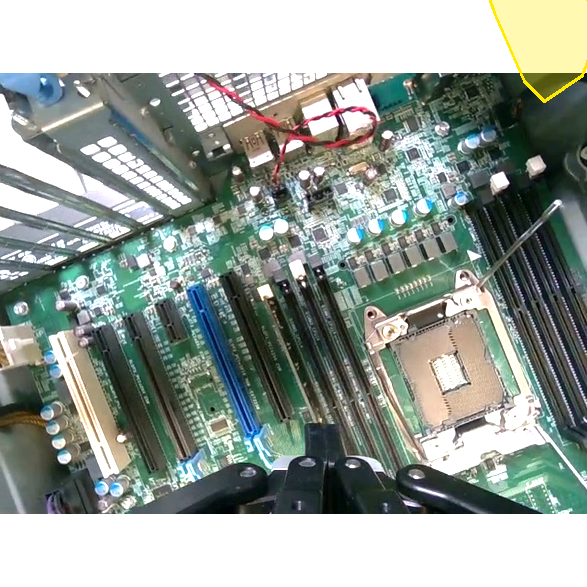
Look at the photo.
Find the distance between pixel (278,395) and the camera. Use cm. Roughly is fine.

20 cm

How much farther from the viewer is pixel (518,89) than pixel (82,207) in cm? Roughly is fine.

4 cm

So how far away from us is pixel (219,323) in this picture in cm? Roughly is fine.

21 cm

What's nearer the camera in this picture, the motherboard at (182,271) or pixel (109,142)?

pixel (109,142)

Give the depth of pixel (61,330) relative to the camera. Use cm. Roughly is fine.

22 cm

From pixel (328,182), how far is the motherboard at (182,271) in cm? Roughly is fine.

10 cm

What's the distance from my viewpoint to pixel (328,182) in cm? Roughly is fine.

21 cm

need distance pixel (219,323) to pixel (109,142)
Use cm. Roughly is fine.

12 cm

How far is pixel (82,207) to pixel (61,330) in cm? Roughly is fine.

10 cm

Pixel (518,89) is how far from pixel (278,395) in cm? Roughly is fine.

21 cm

